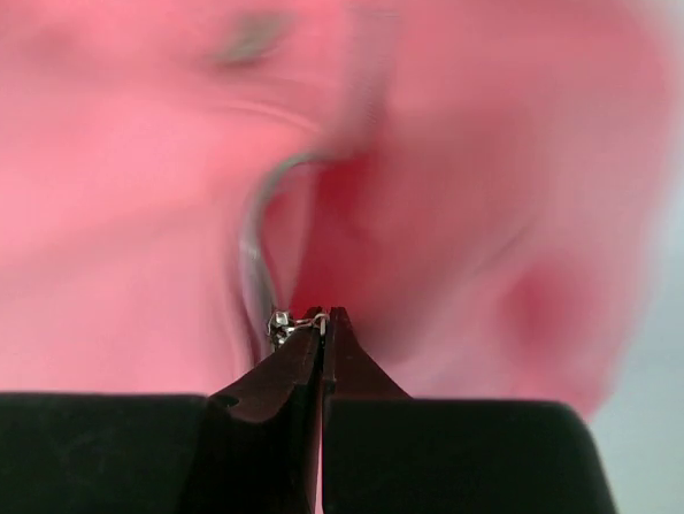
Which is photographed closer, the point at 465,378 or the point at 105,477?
the point at 105,477

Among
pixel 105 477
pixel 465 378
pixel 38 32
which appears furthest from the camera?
pixel 465 378

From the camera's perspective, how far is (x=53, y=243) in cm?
18.2

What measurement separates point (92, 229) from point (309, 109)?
101 mm

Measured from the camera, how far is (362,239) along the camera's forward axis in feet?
0.628

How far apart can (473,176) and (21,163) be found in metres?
0.183

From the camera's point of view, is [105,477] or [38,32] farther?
[38,32]

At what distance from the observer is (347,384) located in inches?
3.28

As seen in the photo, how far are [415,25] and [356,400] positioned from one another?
18.1 centimetres

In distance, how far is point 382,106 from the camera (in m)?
0.182

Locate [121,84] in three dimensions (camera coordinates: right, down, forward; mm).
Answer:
(-88, -68, 178)

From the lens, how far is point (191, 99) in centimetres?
18.1

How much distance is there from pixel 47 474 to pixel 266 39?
6.96 inches

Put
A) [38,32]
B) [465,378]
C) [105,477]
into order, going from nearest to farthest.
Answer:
[105,477] → [38,32] → [465,378]

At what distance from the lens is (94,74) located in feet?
0.580

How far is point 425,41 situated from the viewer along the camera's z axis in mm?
181

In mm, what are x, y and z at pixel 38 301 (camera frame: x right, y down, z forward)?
(-125, 18, 185)

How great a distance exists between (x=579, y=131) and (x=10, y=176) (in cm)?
23.5

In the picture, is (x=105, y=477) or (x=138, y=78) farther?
(x=138, y=78)

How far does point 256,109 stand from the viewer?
0.182 metres

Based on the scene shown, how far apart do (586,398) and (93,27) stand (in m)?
0.277

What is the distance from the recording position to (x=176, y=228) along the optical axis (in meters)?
0.187

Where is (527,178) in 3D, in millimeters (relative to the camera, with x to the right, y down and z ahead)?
(80, -34, 194)
